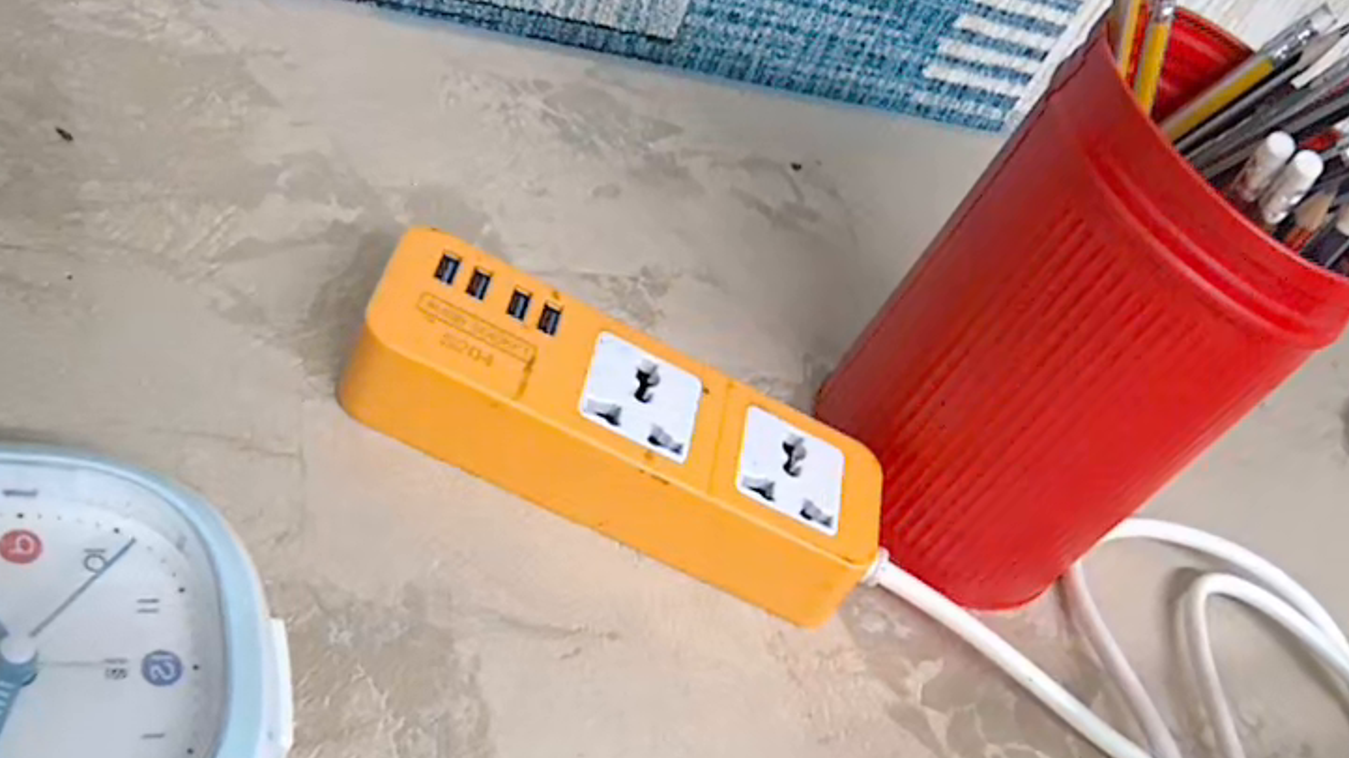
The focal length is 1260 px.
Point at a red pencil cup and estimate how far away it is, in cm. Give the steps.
Pixel: (1095, 315)
Edges: (896, 561), (1213, 190)
Apparent size = √((1213 - 896)² + (561 - 190)²) = 488 px
Real size ≈ 14.7 cm
Distance = focal length · real size / apparent size = 1260 · 14.7 / 488 = 38.0 cm
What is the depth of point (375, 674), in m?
0.31
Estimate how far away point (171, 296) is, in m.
0.34
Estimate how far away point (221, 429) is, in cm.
32.5
